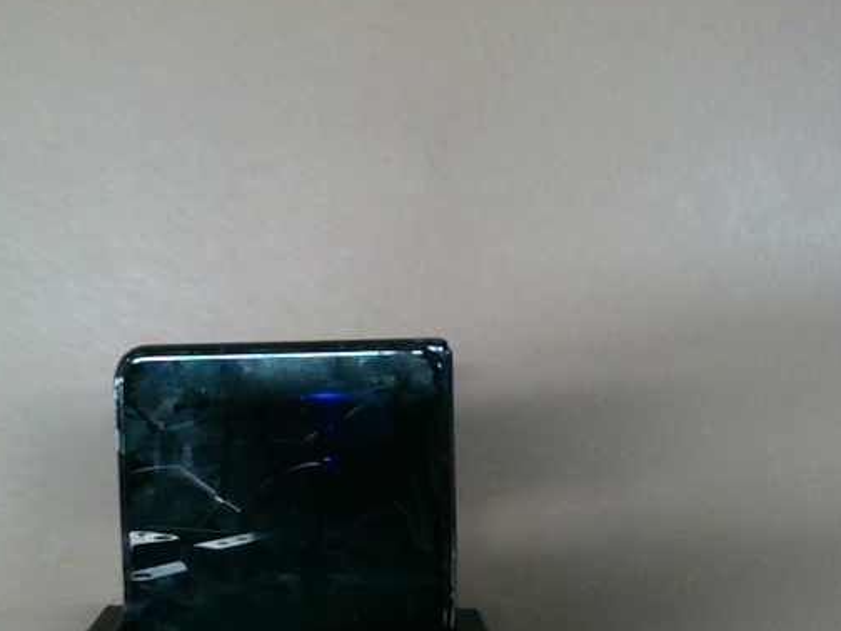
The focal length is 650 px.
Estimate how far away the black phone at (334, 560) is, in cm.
13.4
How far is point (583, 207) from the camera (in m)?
0.197
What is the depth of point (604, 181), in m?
0.197
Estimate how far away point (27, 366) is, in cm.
18.4
